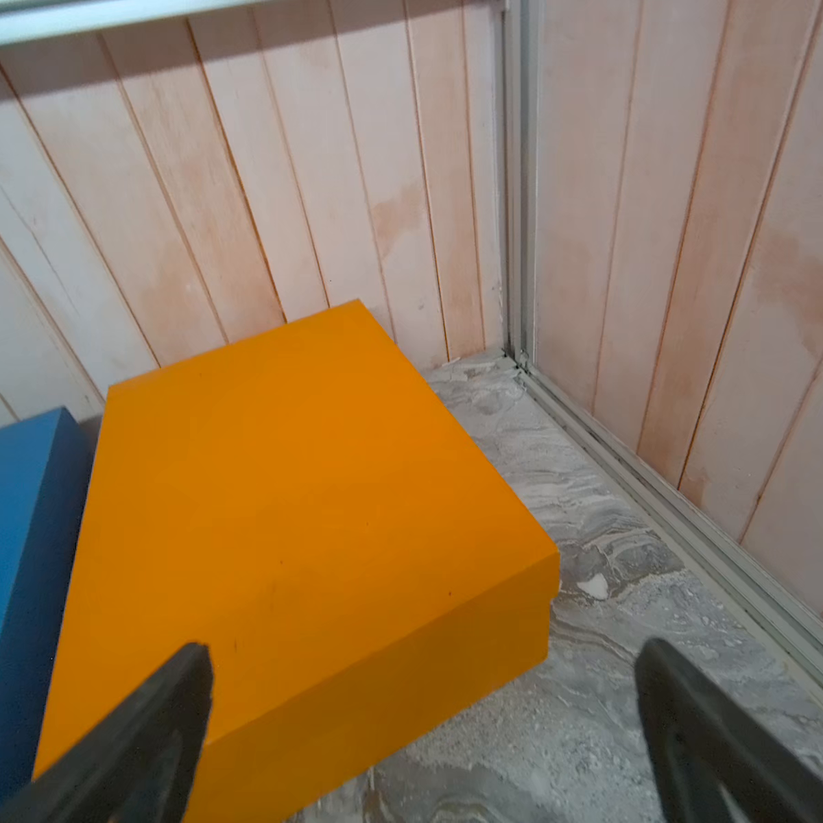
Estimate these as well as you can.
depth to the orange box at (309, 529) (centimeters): 28.0
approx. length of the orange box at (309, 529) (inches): 14.5
